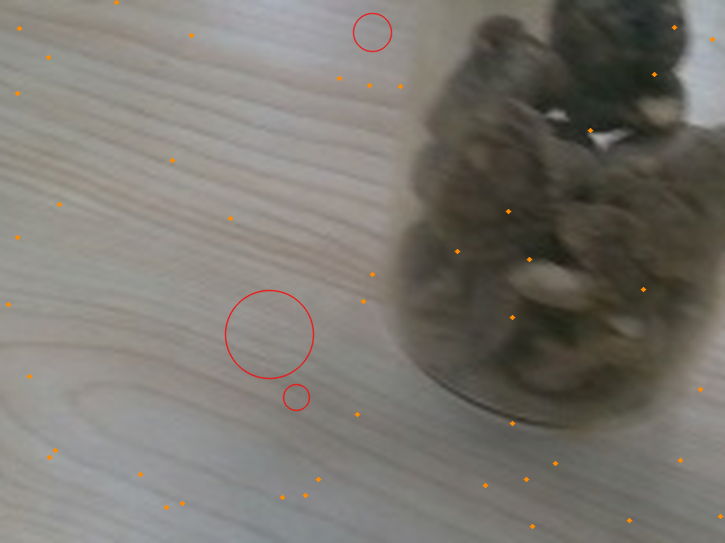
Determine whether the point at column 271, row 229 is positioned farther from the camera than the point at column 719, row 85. yes
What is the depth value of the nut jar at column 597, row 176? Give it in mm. approximately 118 mm
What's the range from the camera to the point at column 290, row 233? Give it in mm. approximately 184 mm
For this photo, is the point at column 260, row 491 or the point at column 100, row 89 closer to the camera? the point at column 260, row 491
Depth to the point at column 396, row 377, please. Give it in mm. approximately 158 mm
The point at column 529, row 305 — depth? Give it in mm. approximately 136 mm
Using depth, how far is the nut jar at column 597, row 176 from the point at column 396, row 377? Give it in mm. approximately 59 mm
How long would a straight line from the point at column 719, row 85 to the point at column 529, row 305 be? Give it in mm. approximately 44 mm
